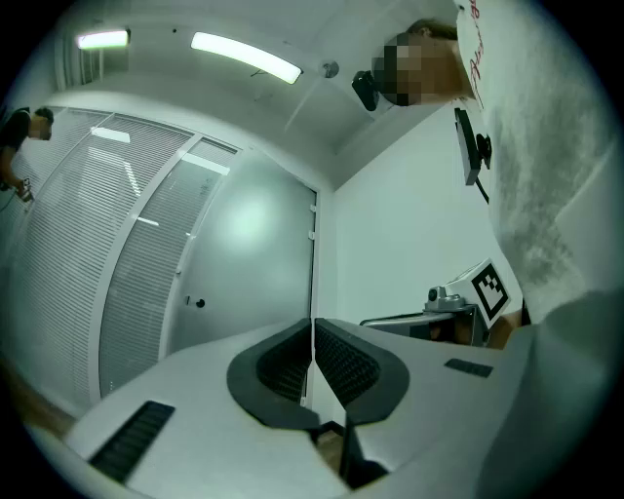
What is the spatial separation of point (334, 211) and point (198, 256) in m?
1.33

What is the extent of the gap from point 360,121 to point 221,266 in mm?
2678

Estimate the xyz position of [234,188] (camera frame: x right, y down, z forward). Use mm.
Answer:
(-585, -448, 1002)

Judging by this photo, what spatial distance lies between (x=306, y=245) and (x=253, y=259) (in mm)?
457

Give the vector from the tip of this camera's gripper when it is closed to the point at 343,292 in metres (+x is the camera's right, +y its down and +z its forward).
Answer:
(0.256, 0.320, 1.049)

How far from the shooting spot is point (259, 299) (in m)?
0.86

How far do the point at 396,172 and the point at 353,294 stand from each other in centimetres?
106.2

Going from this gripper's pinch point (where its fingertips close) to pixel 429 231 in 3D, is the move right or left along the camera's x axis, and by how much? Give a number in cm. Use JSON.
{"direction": "right", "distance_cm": 70.3}

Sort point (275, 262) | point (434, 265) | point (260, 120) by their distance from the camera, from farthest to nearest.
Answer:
point (260, 120) > point (275, 262) > point (434, 265)

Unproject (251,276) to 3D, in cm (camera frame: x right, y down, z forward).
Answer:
(-38.1, 18.3, 88.0)

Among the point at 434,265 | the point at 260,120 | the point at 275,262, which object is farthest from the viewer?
the point at 260,120

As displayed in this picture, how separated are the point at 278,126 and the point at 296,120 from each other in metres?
0.49

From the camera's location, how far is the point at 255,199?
108.0 centimetres

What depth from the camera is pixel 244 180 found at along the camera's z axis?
1071 mm

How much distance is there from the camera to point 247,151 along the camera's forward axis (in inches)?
46.59

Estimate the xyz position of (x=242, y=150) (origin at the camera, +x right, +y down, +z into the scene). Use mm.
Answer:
(-641, -901, 1149)

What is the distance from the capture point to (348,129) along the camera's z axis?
197.2 cm

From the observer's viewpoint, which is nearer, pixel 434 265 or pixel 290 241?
pixel 434 265

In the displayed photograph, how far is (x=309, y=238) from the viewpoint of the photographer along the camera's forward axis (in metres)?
1.26

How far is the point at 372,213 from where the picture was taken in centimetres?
116.0

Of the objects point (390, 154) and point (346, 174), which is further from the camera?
point (346, 174)

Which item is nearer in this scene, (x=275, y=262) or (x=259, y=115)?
(x=275, y=262)

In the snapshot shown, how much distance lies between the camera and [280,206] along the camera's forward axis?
1195mm

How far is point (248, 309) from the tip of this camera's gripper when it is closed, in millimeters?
853

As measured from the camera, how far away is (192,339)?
576mm

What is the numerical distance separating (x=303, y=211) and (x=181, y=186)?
3.260 ft

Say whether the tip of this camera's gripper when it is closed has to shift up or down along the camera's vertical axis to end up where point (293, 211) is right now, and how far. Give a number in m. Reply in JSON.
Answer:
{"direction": "up", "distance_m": 0.373}
